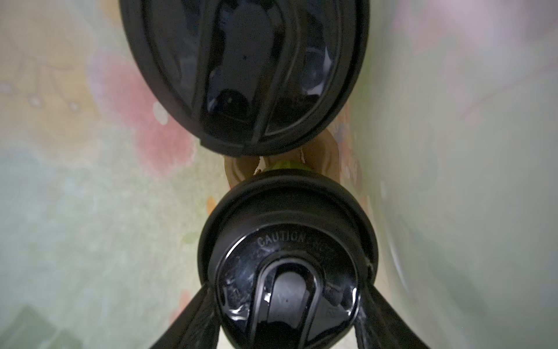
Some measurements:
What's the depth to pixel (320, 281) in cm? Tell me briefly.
Depth: 7.8 cm.

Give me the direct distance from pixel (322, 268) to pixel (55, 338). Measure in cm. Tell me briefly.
Around 23.1 cm.

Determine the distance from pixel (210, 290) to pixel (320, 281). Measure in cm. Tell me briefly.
I'd say 4.4 cm.

